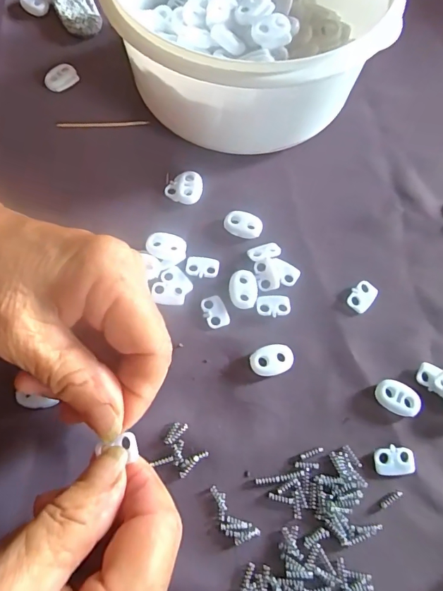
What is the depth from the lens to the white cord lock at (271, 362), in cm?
21.9
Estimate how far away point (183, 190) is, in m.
0.252
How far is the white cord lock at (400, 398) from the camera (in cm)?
21.4
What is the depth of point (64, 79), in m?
0.279
